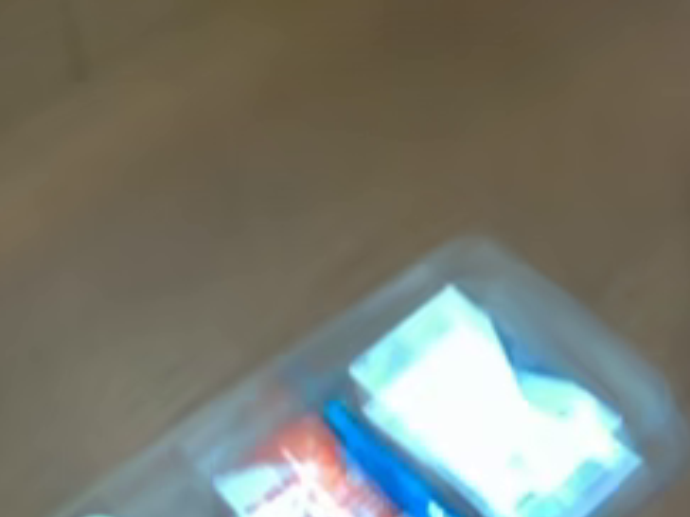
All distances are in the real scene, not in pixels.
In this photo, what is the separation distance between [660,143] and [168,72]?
352 mm

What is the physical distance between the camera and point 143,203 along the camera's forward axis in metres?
0.640

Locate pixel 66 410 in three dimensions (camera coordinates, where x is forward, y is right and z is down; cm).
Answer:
(53.9, -16.8, 9.2)

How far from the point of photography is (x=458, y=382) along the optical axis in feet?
1.612

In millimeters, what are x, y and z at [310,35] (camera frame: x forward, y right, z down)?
(751, -31, -174)

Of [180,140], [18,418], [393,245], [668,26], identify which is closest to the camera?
[18,418]

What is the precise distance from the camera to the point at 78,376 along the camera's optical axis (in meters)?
0.554

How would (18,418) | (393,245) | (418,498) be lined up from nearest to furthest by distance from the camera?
(418,498), (18,418), (393,245)

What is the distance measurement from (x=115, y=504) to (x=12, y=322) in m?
0.147

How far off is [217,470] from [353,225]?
0.651 ft

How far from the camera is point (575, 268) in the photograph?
2.074ft

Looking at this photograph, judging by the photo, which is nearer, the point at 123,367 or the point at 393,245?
the point at 123,367

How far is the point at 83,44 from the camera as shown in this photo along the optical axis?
0.660 m

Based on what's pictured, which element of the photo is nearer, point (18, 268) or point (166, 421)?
point (166, 421)

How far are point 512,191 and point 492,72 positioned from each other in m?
0.115

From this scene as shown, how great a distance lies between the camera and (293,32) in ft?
2.468

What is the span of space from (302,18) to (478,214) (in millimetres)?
232

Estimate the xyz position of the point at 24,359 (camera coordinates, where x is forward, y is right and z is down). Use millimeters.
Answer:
(558, -203, 63)

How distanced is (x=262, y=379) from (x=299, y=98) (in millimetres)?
242

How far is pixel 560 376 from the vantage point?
22.94 inches

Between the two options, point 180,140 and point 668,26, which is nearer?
point 180,140

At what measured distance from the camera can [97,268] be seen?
1.980ft

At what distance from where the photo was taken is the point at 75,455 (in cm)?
52.2
